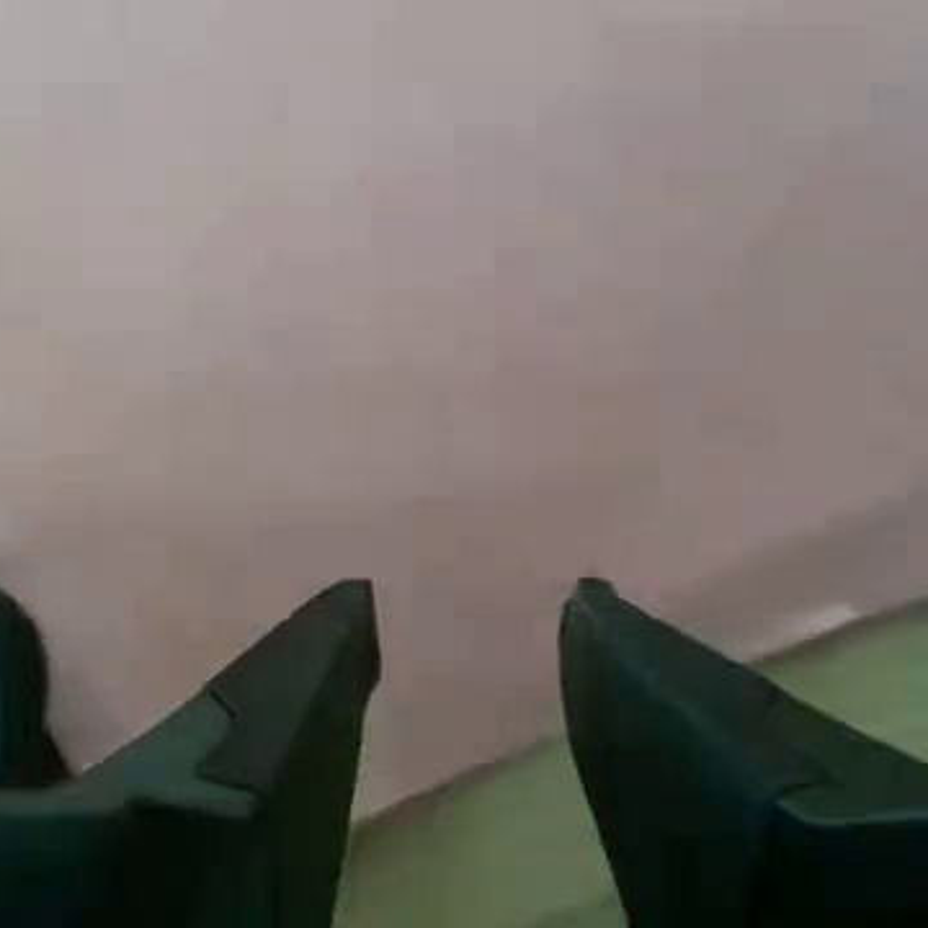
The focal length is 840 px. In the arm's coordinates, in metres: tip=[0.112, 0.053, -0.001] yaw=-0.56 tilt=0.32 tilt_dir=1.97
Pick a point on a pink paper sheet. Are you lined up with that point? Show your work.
Pink paper sheet: pixel (449, 287)
Spot straight below the gripper: (474, 580)
Error right in the image: about -0.003 m
Error up in the image: about 0.043 m
Image right, in the arm's axes = (cos(yaw), sin(yaw)) = (cos(-0.56), sin(-0.56)) = (0.847, -0.531)
Image up, in the arm's axes = (-sin(yaw), cos(yaw)) = (0.531, 0.847)
Move = error right * image right + error up * image up = -0.003 * (0.847, -0.531) + 0.043 * (0.531, 0.847) = (0.020, 0.038) m
Target = tip + move = (0.112, 0.053) + (0.020, 0.038) = (0.132, 0.091) m
Length of the move = sqrt(0.020^2 + 0.038^2) = 0.043 m
Lined up (within 0.02 m)? 0.043 >= 0.02, so no
